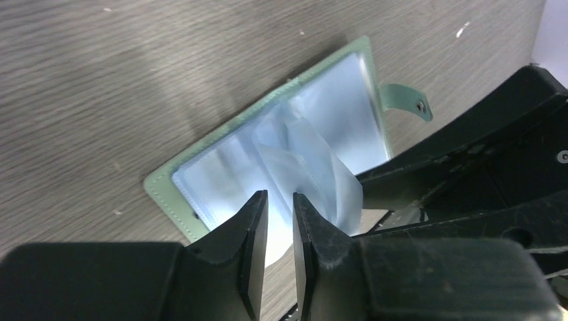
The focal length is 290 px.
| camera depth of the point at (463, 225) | 12.1 cm. |
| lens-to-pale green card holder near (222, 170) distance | 16.0 cm. |
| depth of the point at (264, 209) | 12.9 cm. |
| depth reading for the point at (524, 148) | 13.7 cm. |
